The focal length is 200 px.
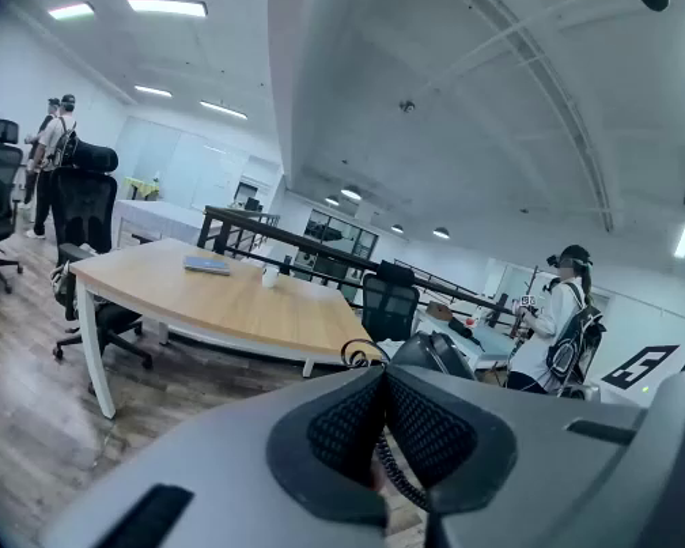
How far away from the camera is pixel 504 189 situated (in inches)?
132.17

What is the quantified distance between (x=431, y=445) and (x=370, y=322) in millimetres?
1462

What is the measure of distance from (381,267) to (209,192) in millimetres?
5081

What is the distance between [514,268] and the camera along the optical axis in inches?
186.96

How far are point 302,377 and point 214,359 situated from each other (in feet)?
2.167

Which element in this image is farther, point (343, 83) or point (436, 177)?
point (436, 177)

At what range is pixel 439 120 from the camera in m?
2.499

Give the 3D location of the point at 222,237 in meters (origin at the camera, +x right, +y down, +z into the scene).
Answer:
(-0.852, -0.251, 1.372)

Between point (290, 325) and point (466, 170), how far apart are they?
14.429 ft

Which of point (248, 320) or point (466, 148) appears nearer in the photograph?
point (248, 320)

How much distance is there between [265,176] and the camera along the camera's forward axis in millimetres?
5094

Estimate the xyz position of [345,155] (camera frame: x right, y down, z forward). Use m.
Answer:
(0.014, -2.869, 4.583)

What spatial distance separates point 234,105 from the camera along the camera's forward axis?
3.640 metres

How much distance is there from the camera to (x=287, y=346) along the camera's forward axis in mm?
660

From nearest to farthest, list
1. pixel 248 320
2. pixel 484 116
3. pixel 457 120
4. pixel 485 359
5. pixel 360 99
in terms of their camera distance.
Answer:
pixel 248 320, pixel 485 359, pixel 484 116, pixel 457 120, pixel 360 99

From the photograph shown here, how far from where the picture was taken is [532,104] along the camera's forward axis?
1.396 meters

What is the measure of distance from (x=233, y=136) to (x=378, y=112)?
146.46 inches

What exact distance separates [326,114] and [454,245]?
5.236m

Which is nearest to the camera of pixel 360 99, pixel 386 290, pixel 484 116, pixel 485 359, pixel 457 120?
pixel 485 359

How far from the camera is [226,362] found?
4.475 ft

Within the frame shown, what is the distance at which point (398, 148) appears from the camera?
11.944 ft

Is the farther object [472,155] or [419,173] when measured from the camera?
[419,173]

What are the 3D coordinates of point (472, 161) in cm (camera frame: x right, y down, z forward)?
(238.2, -216.2, 307.5)
